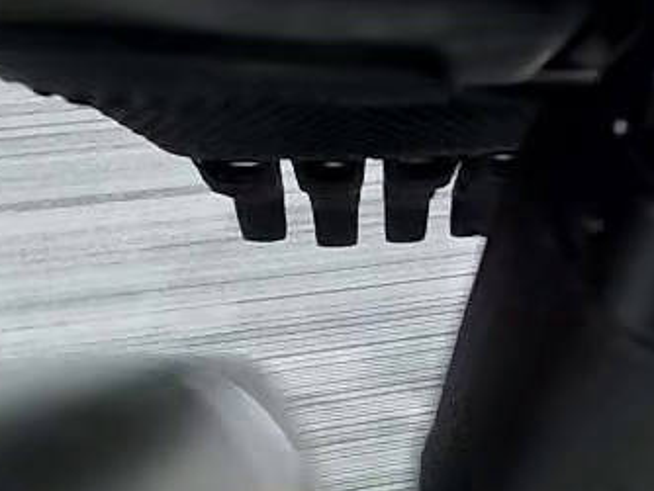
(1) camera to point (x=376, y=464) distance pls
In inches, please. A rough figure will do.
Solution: Point (x=376, y=464) is at a depth of 23 inches.
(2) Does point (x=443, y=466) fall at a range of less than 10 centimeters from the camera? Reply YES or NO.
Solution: YES
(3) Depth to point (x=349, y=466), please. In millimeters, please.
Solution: The range from the camera to point (x=349, y=466) is 584 millimeters.
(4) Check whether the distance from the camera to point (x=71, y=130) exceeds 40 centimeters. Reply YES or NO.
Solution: YES
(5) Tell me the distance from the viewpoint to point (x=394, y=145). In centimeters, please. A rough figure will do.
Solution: The camera sees point (x=394, y=145) at a depth of 8 centimeters.
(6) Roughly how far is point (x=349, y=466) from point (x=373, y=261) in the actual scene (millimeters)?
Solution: From point (x=349, y=466) to point (x=373, y=261) it is 221 millimeters.
